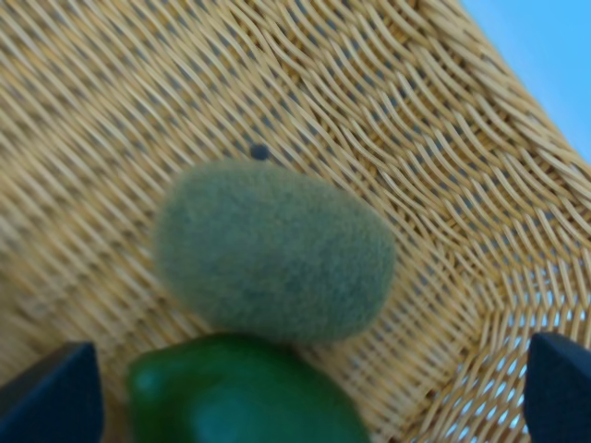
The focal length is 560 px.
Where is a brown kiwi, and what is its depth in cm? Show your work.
Position in the image: (278, 250)
Endpoints: (158, 216), (389, 292)
Size in the image = sqrt((389 - 158)^2 + (292 - 216)^2) = 243 px
True size ≈ 7.2 cm
Depth = focal length * true size / size in the image = 560 * 7.2 / 243 = 16.6 cm
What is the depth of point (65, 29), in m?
0.186
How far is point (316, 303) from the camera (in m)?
0.161
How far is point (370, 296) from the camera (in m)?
0.167
